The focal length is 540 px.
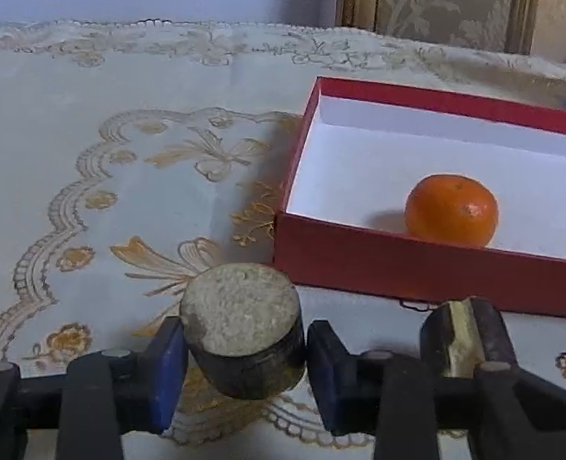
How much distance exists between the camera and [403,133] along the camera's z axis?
375 millimetres

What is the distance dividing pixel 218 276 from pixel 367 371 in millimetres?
60

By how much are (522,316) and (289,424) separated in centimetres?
11.9

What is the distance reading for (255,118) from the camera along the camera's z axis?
1.259 feet

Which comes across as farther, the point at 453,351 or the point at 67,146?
the point at 67,146

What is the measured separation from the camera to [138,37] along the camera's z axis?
57.0 cm

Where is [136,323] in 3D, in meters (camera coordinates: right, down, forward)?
(-0.057, 0.037, 0.203)

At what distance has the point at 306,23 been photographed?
952 mm

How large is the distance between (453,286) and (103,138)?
0.243m

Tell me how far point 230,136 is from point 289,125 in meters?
0.047

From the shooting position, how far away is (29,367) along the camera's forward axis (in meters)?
0.177

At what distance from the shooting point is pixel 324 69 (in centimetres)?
49.7

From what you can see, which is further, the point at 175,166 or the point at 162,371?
the point at 175,166

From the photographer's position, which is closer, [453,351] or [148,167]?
[453,351]

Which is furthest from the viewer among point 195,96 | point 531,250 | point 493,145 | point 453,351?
point 195,96

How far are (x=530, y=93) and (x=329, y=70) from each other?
0.219m

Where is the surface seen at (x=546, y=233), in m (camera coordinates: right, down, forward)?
(0.148, 0.003, 0.279)

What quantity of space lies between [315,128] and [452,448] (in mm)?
250

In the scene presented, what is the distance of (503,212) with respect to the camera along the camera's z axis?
29.4 cm

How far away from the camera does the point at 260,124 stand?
377 mm

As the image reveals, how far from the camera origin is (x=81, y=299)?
212mm

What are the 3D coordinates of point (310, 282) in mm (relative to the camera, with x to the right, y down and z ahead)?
(12, 22, 231)

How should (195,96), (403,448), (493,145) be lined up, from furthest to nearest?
(195,96), (493,145), (403,448)
